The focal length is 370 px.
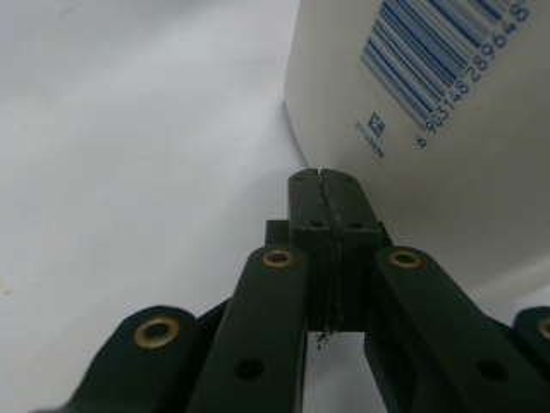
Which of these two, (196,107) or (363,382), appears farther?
(196,107)

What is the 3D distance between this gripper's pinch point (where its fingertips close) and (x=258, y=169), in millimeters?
28

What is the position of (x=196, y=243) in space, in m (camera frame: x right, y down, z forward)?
(-0.023, 0.011, 0.111)

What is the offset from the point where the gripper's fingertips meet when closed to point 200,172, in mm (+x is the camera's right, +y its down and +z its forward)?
(-40, -13, 9)

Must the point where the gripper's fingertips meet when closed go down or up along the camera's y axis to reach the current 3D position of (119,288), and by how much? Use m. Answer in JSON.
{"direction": "down", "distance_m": 0.020}

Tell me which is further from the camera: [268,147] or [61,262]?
[268,147]

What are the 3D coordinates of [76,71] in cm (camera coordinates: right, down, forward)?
(-6.8, -4.7, 13.2)

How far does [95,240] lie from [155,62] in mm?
68

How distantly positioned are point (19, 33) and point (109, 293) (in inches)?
4.02

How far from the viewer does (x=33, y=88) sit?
0.13 meters

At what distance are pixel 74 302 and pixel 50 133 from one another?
2.18 inches

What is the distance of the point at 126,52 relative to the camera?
137 millimetres

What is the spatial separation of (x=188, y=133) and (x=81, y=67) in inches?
1.80

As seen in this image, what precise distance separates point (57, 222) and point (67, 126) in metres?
0.03

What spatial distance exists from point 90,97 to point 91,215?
44mm

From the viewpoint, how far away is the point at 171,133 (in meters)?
0.12

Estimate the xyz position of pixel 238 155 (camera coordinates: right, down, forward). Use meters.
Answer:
(-0.012, -0.017, 0.124)

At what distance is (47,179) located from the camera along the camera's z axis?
0.12 metres

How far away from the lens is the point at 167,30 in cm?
14.3

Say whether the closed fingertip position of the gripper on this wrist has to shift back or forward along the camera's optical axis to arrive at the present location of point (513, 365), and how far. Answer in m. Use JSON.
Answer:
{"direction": "back", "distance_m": 0.063}

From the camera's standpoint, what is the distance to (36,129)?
122 mm

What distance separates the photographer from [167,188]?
0.12 m

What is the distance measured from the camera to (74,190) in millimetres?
114

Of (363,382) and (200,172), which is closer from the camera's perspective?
(363,382)

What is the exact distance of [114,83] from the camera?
0.431ft
